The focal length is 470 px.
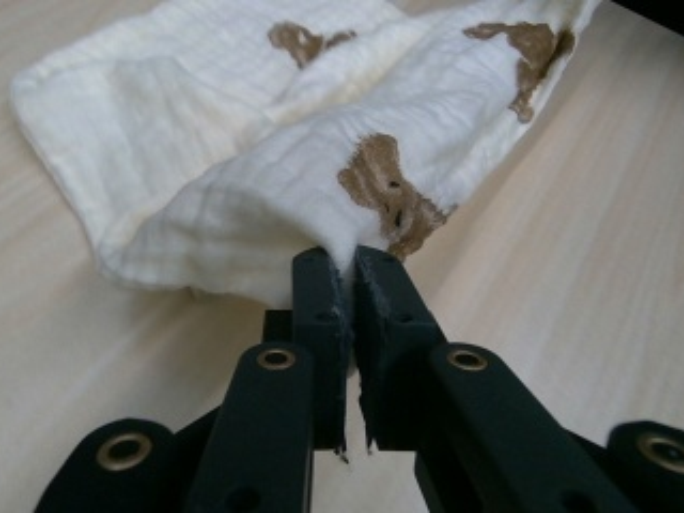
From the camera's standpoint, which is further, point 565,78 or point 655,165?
point 565,78

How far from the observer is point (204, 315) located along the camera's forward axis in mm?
164

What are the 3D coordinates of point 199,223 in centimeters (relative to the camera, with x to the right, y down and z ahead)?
(-3.9, -0.9, 12.4)

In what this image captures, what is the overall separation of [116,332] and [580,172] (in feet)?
0.73

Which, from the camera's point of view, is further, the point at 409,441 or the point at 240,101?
the point at 240,101

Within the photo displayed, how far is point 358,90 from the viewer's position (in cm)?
22.5

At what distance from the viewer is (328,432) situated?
7.4 centimetres

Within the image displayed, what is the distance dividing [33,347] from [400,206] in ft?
0.42

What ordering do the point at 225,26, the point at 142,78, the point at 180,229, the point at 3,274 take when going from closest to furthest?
the point at 180,229, the point at 3,274, the point at 142,78, the point at 225,26

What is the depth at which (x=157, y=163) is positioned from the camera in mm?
189

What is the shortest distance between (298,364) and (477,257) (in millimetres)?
147

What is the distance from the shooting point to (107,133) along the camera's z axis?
191 mm

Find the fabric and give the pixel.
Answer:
(276,174)

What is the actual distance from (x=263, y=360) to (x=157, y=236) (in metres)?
0.07

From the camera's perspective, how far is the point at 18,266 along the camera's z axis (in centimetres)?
15.8

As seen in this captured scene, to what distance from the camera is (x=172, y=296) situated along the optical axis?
165 mm

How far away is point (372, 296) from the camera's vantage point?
0.282 feet

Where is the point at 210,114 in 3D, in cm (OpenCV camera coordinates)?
(-5.6, -6.1, 19.4)
